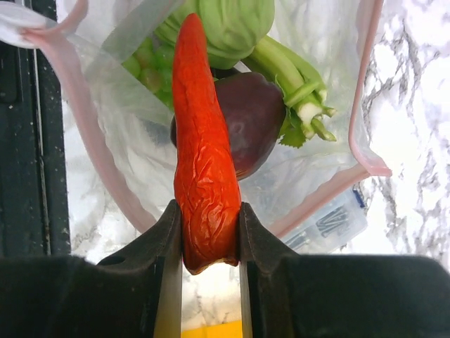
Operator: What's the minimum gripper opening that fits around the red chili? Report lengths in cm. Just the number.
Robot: 2.6
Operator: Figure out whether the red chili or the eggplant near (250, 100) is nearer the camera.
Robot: red chili
